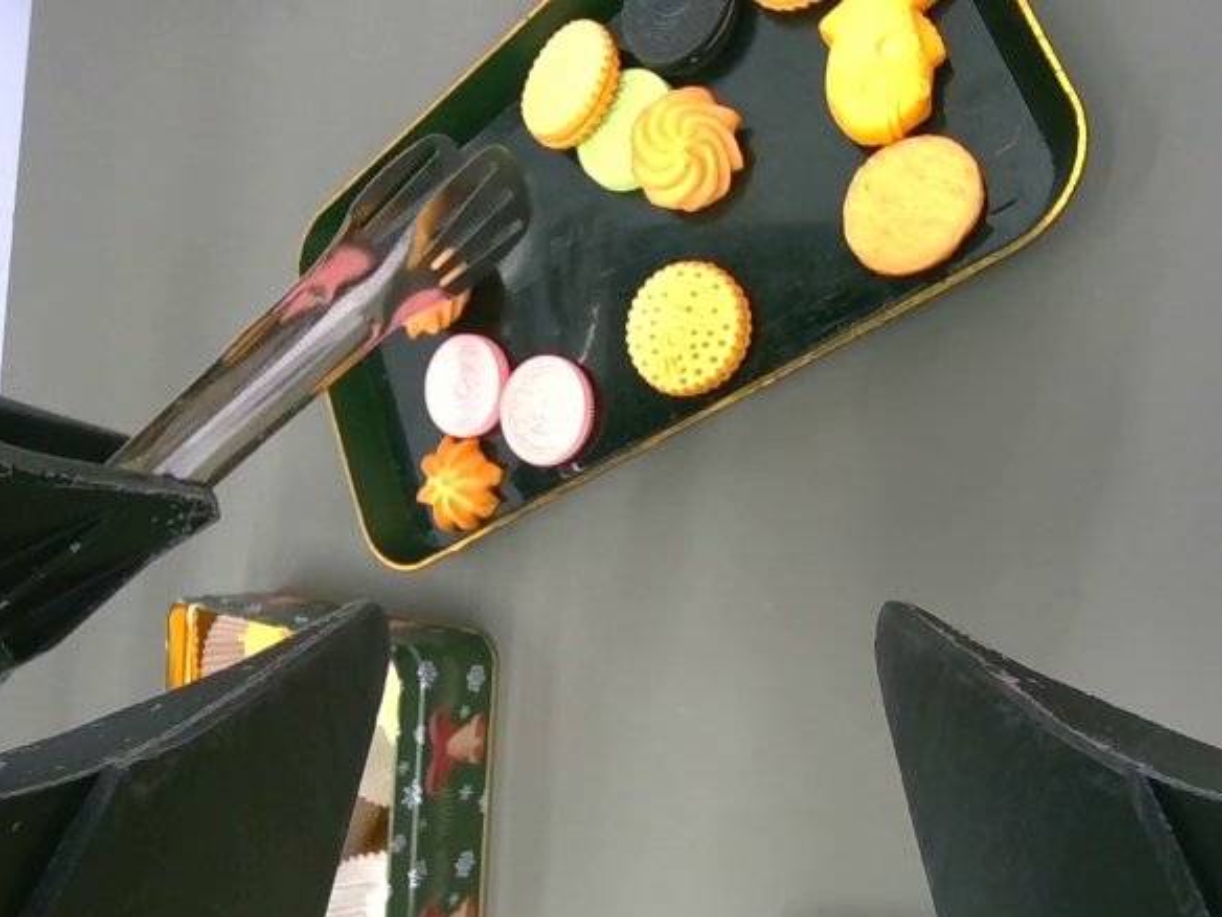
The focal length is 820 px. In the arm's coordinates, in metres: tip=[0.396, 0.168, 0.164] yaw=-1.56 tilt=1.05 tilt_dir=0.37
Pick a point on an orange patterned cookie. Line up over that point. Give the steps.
Orange patterned cookie: at (685, 145)
Going straight down, the gripper lands at: (864, 596)
Error right in the picture ≈ -0.053 m
Error up in the picture ≈ 0.158 m
Picture right, in the arm's axes = (cos(yaw), sin(yaw)) = (cos(-1.56), sin(-1.56)) = (0.011, -1.000)
Picture up, in the arm's axes = (-sin(yaw), cos(yaw)) = (1.000, 0.011)
Move = error right × picture right + error up × picture up = -0.053 × (0.011, -1.000) + 0.158 × (1.000, 0.011) = (0.157, 0.055) m
Goal = tip + move = (0.396, 0.168) + (0.157, 0.055) = (0.553, 0.223) m
Distance to move = √(0.157² + 0.055²) = 0.166 m
Lined up before the move (within 0.02 m)? 0.166 ≥ 0.02, so no
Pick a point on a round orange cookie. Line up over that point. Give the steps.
Round orange cookie: at (917, 193)
Going straight down, the gripper lands at: (864, 596)
Error right in the picture ≈ 0.024 m
Error up in the picture ≈ 0.126 m
Picture right, in the arm's axes = (cos(yaw), sin(yaw)) = (cos(-1.56), sin(-1.56)) = (0.011, -1.000)
Picture up, in the arm's axes = (-sin(yaw), cos(yaw)) = (1.000, 0.011)
Move = error right × picture right + error up × picture up = 0.024 × (0.011, -1.000) + 0.126 × (1.000, 0.011) = (0.126, -0.023) m
Goal = tip + move = (0.396, 0.168) + (0.126, -0.023) = (0.522, 0.145) m
Distance to move = √(0.126² + (-0.023)²) = 0.128 m
Lined up before the move (within 0.02 m)? 0.128 ≥ 0.02, so no
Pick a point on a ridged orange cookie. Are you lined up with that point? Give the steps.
Ridged orange cookie: at (570, 93)
Going straight down, the gripper lands at: (864, 596)
Error right in the picture ≈ -0.103 m
Error up in the picture ≈ 0.192 m
Picture right, in the arm's axes = (cos(yaw), sin(yaw)) = (cos(-1.56), sin(-1.56)) = (0.011, -1.000)
Picture up, in the arm's axes = (-sin(yaw), cos(yaw)) = (1.000, 0.011)
Move = error right × picture right + error up × picture up = -0.103 × (0.011, -1.000) + 0.192 × (1.000, 0.011) = (0.191, 0.105) m
Goal = tip + move = (0.396, 0.168) + (0.191, 0.105) = (0.587, 0.273) m
Distance to move = √(0.191² + 0.105²) = 0.218 m
Lined up (within 0.02 m)? 0.218 ≥ 0.02, so no
